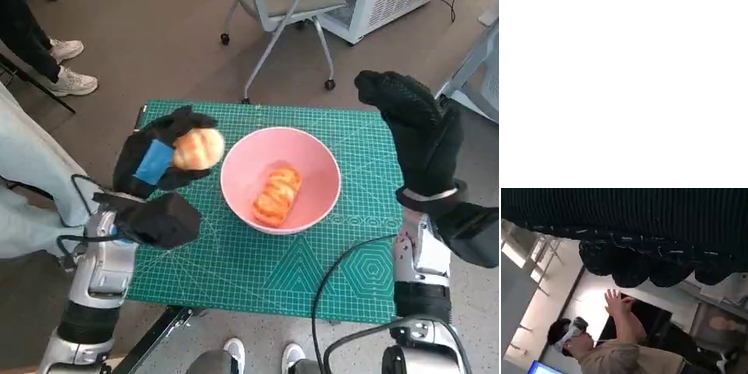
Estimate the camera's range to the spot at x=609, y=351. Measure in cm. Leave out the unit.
130.9
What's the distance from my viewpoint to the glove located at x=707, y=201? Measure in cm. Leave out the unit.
7.1
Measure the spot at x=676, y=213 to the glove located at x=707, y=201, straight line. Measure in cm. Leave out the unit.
0.8
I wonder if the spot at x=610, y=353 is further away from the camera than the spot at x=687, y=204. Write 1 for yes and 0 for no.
1
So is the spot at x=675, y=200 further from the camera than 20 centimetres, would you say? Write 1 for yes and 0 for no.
0
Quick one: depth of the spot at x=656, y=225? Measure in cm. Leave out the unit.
7.9
